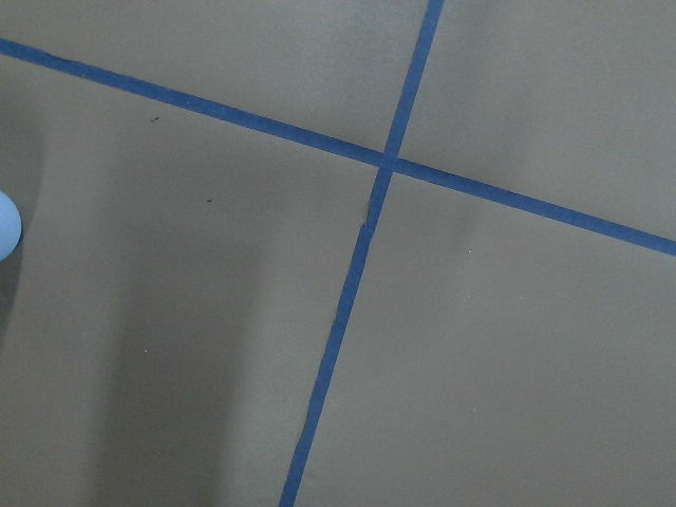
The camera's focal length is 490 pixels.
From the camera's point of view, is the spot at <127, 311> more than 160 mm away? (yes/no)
yes
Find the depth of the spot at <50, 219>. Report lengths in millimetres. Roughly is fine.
326 mm
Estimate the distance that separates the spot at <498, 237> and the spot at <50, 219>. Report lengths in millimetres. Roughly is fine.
304 mm
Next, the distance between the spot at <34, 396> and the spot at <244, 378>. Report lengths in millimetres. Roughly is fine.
143 mm
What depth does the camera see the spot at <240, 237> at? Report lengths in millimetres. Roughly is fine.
332 mm
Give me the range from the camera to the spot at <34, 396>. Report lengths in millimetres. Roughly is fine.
331 mm
